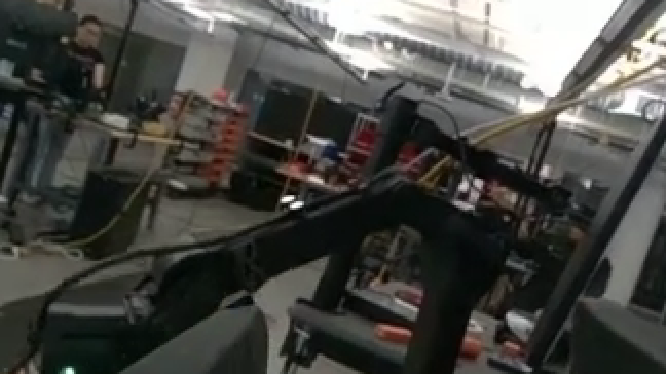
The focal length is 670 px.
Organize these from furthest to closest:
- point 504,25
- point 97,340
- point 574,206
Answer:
point 504,25 > point 574,206 > point 97,340

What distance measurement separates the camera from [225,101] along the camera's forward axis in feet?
17.99

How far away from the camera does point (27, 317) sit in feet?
10.04

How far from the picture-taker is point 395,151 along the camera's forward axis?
111.5 centimetres

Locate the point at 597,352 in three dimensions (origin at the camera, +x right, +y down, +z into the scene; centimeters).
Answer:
(3.8, 2.4, 9.3)

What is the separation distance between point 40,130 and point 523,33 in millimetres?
3448

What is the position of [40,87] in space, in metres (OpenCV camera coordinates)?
(-1.762, -0.599, 4.113)

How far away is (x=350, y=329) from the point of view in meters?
1.09

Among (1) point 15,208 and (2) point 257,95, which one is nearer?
(1) point 15,208

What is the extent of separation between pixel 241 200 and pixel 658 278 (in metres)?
3.38

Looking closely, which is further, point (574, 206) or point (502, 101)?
point (502, 101)

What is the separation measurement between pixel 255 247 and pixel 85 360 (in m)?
0.15

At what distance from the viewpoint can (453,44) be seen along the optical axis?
5172mm

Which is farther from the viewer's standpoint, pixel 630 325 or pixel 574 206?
pixel 574 206

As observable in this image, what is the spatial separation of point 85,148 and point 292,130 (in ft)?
5.57

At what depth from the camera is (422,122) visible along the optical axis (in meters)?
1.10

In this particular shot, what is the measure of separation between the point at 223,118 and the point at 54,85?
5.138ft

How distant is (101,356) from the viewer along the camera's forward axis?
49.0 centimetres

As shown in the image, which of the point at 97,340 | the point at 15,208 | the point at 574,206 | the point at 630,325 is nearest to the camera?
the point at 630,325

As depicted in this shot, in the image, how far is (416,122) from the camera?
110.5 centimetres

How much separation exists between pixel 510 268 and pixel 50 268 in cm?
363.1

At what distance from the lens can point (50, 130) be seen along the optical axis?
166.68 inches

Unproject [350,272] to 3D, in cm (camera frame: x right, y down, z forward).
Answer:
(3.1, 14.7, 114.0)
